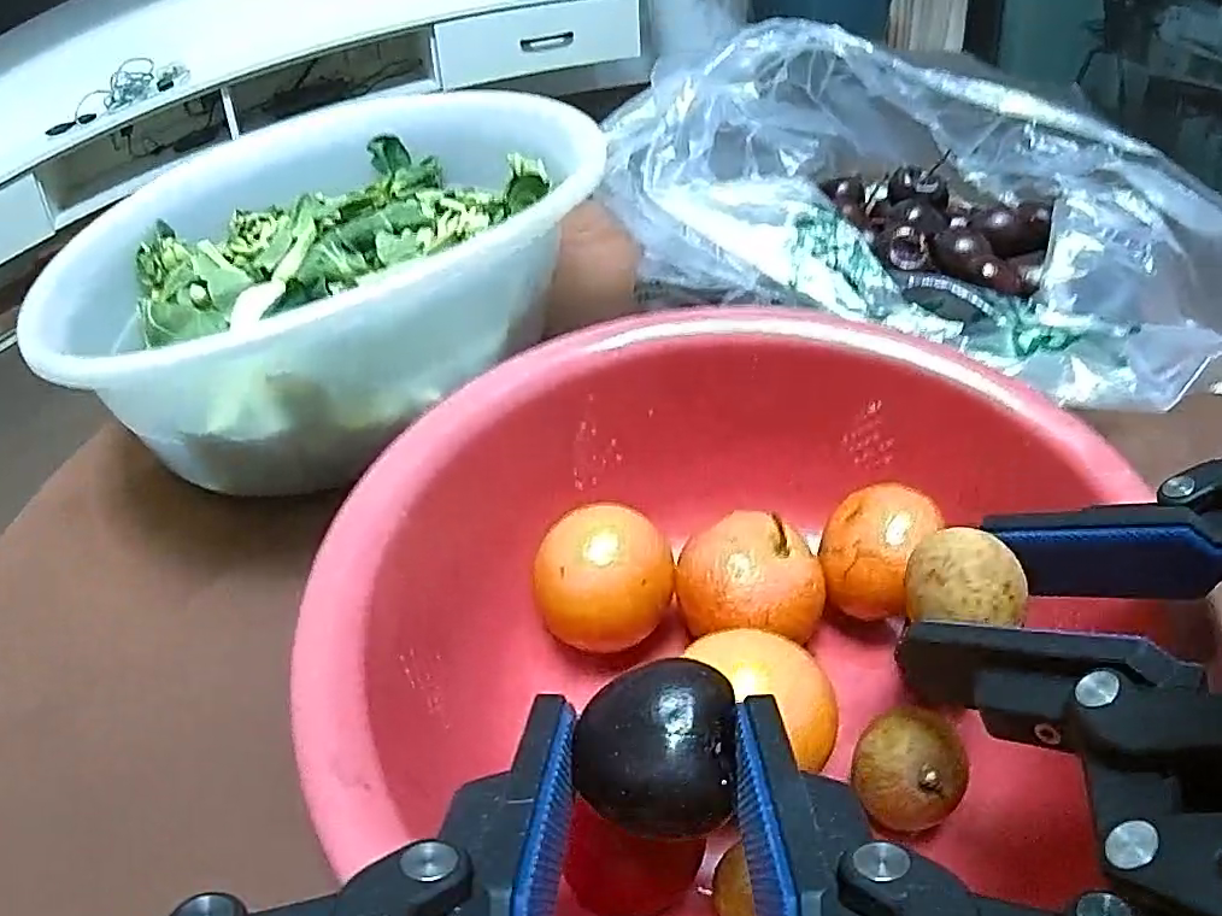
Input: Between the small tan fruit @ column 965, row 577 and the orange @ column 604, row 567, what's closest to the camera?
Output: The small tan fruit is closest.
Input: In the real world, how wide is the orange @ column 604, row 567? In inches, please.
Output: I'd put it at 1.4 inches.
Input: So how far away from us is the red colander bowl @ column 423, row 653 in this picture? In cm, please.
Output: 16.3 centimetres from the camera.
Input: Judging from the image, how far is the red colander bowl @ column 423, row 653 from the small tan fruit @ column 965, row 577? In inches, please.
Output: Approximately 4.6 inches.
